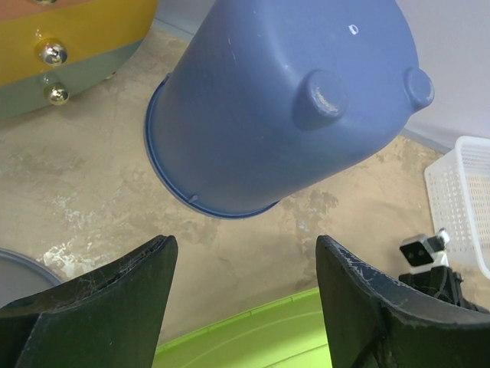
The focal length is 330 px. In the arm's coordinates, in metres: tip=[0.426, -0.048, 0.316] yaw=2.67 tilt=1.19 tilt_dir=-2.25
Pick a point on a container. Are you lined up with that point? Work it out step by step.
Container: pixel (294, 90)
Going straight down, the gripper lands at: (140, 270)
Offset right in the image ≈ 0.050 m
Offset up in the image ≈ 0.112 m
Image right, in the arm's axes = (cos(yaw), sin(yaw)) = (cos(2.67), sin(2.67)) = (-0.891, 0.454)
Image up, in the arm's axes = (-sin(yaw), cos(yaw)) = (-0.454, -0.891)
Move = offset right × image right + offset up × image up = 0.050 × (-0.891, 0.454) + 0.112 × (-0.454, -0.891) = (-0.095, -0.077) m
New position = tip + move = (0.426, -0.048) + (-0.095, -0.077) = (0.331, -0.125) m
Length of the move = √((-0.095)² + (-0.077)²) = 0.122 m
Lined up (within 0.02 m)? 0.122 ≥ 0.02, so no
